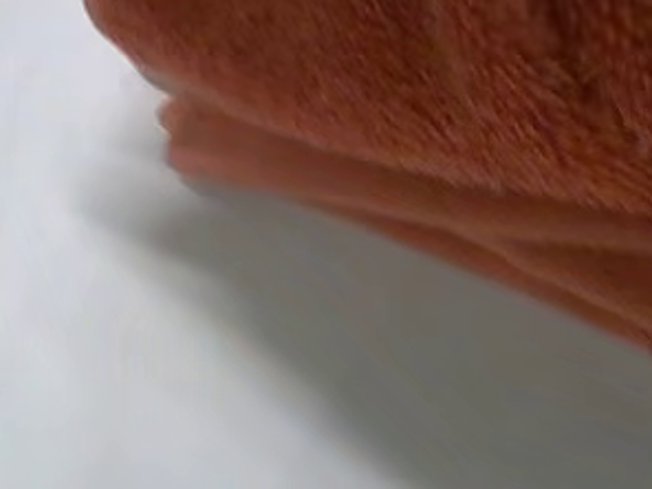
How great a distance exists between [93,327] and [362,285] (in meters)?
0.080

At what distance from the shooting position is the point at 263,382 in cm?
17.6

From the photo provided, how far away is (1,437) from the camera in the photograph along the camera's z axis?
0.718ft

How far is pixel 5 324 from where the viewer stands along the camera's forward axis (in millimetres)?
248

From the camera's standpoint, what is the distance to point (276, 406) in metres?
0.172

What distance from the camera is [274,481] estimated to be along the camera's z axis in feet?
0.531

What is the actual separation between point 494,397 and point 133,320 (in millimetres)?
97

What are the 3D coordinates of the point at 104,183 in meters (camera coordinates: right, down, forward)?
(-0.067, -0.018, 0.255)

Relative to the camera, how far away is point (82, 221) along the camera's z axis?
0.829ft

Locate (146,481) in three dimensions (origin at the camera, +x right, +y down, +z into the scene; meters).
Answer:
(-0.037, 0.049, 0.180)

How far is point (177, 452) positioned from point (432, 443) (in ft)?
0.190

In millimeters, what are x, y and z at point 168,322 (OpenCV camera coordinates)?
(-37, 18, 204)

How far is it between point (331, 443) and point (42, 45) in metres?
0.260

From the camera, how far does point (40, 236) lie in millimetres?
264

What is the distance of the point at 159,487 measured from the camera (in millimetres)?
177

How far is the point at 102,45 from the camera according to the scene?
312 mm

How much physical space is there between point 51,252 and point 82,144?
0.044 meters
